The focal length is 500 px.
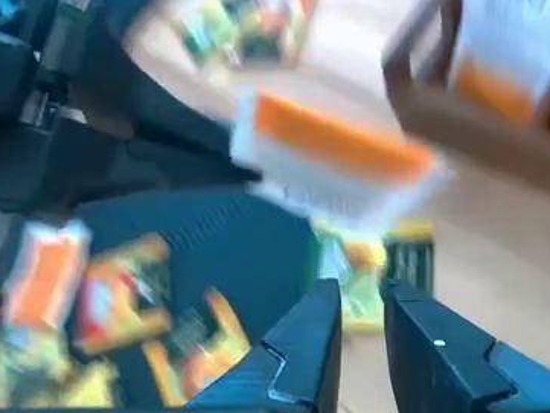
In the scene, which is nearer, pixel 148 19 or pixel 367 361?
pixel 367 361

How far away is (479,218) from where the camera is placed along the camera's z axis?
0.888 feet

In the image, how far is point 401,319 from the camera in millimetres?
89

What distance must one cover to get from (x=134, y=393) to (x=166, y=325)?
0.155 feet

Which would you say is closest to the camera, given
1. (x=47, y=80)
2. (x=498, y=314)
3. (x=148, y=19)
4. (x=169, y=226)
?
(x=47, y=80)

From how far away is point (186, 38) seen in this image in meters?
0.463

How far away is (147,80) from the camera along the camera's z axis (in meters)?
0.176

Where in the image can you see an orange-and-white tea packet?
(335, 156)

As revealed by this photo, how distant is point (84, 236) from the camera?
0.412 metres

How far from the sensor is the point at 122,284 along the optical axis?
37.0cm

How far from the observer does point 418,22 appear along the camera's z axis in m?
0.267

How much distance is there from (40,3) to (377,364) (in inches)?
8.67

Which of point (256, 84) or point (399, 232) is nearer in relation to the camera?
point (399, 232)

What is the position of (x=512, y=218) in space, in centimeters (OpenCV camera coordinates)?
(13.1, 0.7, 26.2)

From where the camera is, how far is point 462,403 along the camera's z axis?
0.064 metres

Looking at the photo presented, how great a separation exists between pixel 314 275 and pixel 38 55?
19.1 centimetres

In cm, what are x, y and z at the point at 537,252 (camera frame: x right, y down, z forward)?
(13.9, 2.4, 24.9)

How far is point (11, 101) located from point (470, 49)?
0.751ft
